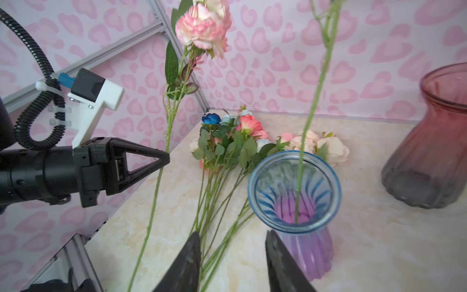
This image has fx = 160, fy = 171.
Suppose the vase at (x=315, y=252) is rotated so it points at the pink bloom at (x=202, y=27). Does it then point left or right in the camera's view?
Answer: left
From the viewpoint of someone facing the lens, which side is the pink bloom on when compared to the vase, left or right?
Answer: right
